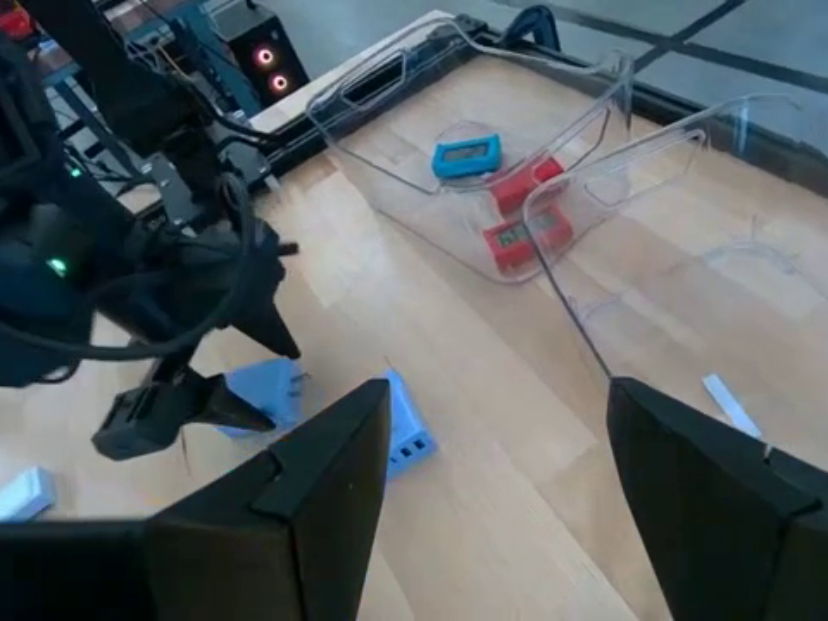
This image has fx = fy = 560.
Q1. If the fingertips moved straight toward the red plug block located at (514,188) and could travel 90 centimeters, would they fall short of it?
A1. No.

Q2. To get the light blue plug block located at (411,439) to the red plug block located at (514,188), which way does it have to go in the frame: down or up?
A2. Up.

Q3. The gripper should line up with the light blue plug block located at (411,439); which way should it move sideways?
A3. Left.

